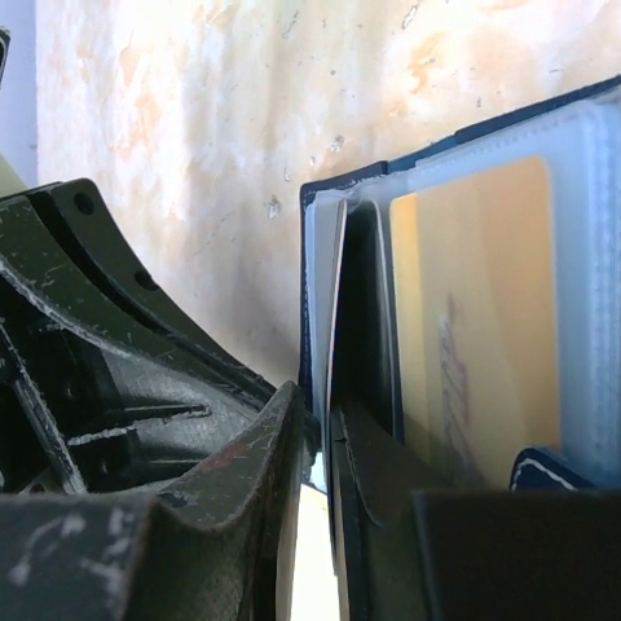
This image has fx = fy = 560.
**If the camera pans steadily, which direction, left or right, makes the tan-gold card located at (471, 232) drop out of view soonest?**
Left

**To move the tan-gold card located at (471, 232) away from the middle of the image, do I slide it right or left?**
Right

